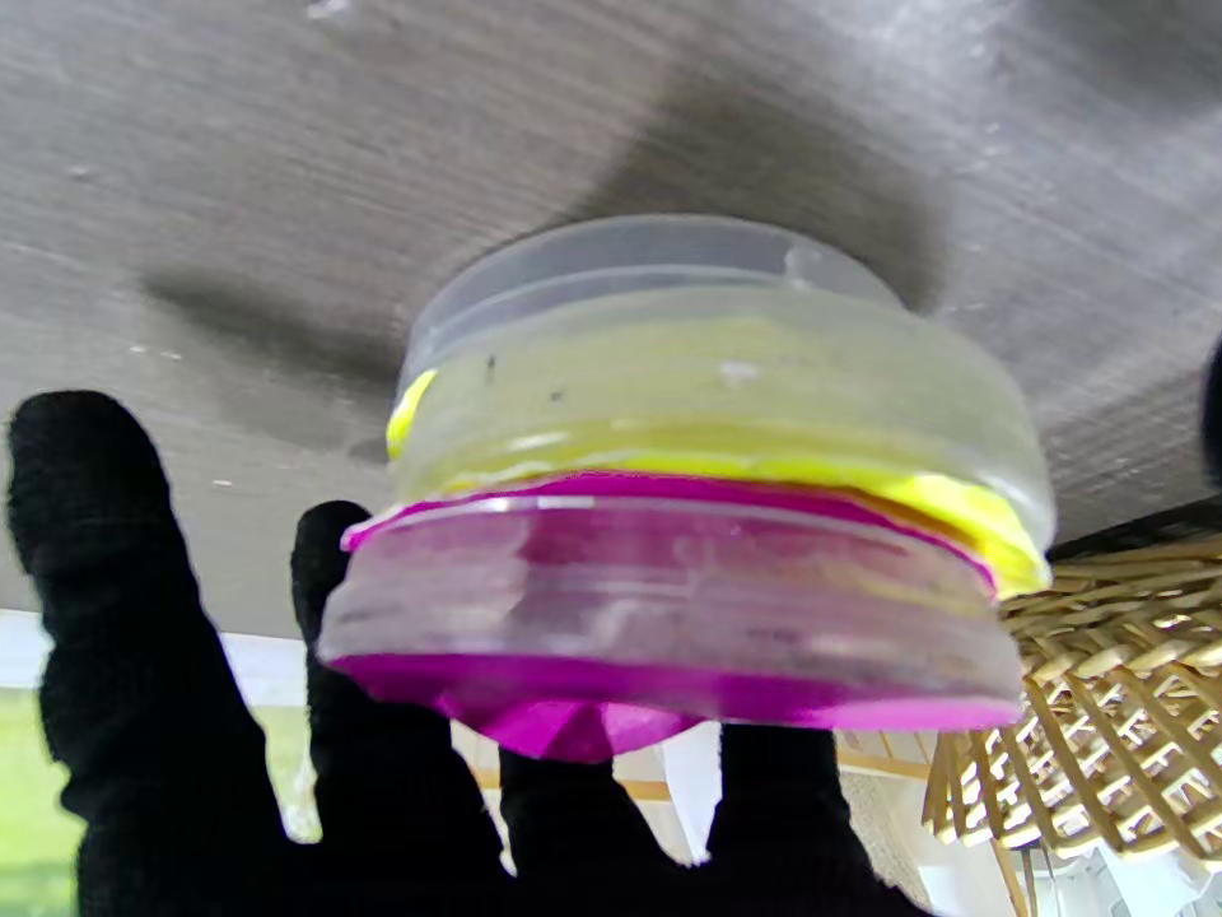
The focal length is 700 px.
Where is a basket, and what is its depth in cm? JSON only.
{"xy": [1169, 753], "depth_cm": 14.9}
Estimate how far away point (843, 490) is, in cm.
6.6
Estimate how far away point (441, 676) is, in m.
0.08
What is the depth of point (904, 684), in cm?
5.7
